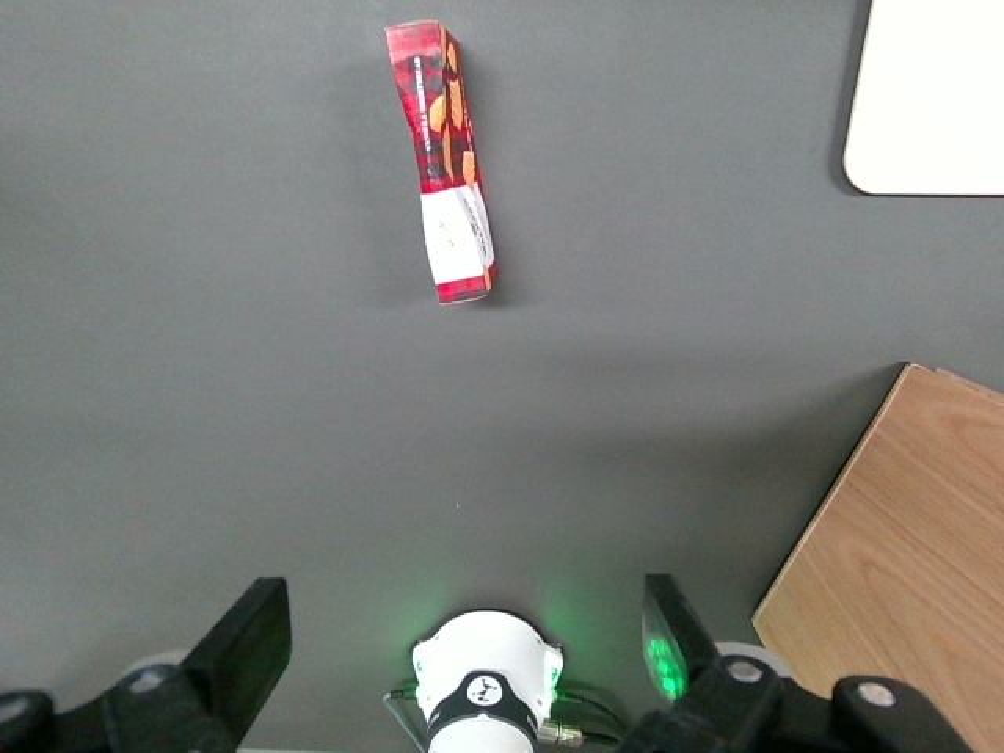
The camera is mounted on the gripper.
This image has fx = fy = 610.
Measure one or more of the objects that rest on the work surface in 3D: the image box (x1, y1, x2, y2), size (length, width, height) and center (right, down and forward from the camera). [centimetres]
red snack package: [386, 20, 496, 304], [20.6, 5.0, 10.9], [-4.4, -17.8, 52.1] cm

